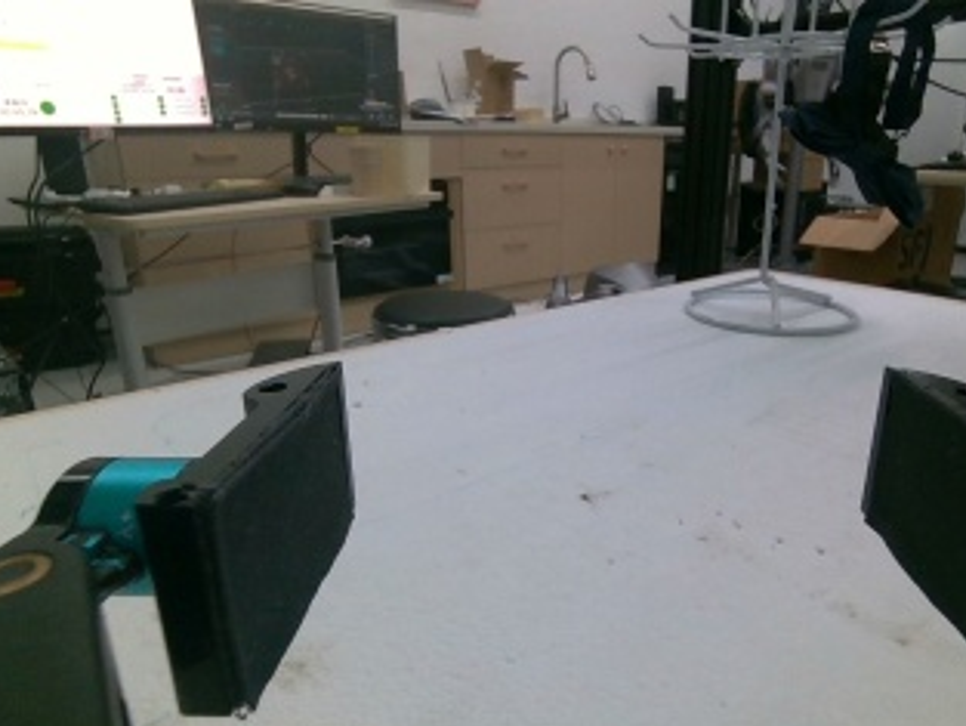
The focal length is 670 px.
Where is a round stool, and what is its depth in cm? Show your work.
Position in the image: (442, 310)
Edges: (375, 318), (500, 297)
Span in the image = sqrt((500 - 375)^2 + (318 - 297)^2) = 127 px
Actual span ≈ 30.2 cm
Depth = focal length * actual span / span in the image = 670 * 30.2 / 127 = 159.3 cm
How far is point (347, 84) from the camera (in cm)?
186.9
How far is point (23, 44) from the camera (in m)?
1.31
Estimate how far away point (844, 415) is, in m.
0.35
